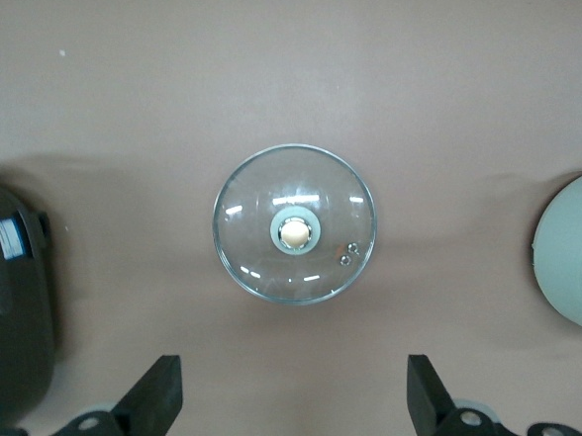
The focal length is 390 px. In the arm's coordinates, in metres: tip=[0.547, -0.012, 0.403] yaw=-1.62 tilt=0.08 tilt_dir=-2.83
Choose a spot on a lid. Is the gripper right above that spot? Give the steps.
Lid: pixel (295, 223)
Spot straight below the gripper: (304, 218)
Error right in the picture ≈ -0.013 m
Error up in the picture ≈ -0.006 m
Picture right, in the arm's axes = (cos(yaw), sin(yaw)) = (cos(-1.62), sin(-1.62)) = (-0.049, -0.999)
Picture up, in the arm's axes = (-sin(yaw), cos(yaw)) = (0.999, -0.049)
Move = error right * picture right + error up * picture up = -0.013 * (-0.049, -0.999) + (-0.006) * (0.999, -0.049) = (-0.005, 0.013) m
Goal = tip + move = (0.547, -0.012) + (-0.005, 0.013) = (0.542, 0.001) m
Length of the move = sqrt((-0.005)^2 + 0.013^2) = 0.014 m
Lined up (within 0.02 m)? 0.014 < 0.02, so yes
